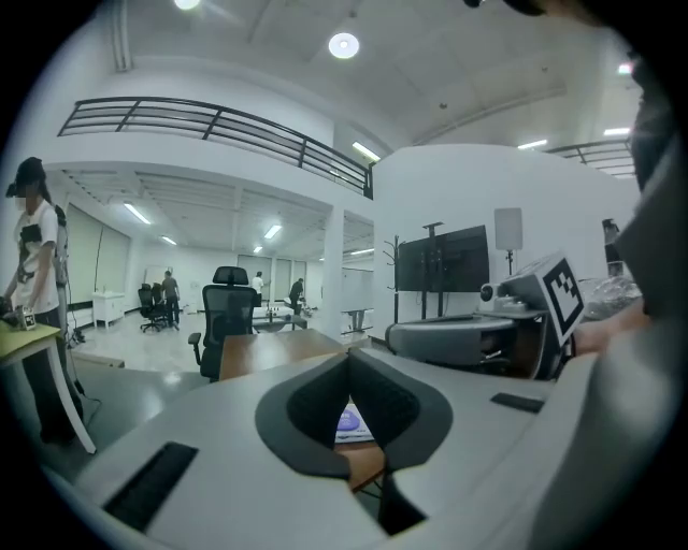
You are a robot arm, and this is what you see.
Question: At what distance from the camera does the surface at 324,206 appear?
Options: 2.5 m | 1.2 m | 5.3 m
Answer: 2.5 m

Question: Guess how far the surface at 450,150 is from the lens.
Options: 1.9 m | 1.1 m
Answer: 1.9 m

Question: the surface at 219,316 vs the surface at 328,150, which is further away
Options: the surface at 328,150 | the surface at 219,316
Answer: the surface at 328,150

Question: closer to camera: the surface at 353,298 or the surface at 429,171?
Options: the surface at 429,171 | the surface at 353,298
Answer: the surface at 429,171

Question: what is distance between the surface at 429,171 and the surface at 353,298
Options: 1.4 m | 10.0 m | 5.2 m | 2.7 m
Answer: 2.7 m

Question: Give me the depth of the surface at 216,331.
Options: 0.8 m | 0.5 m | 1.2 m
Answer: 1.2 m

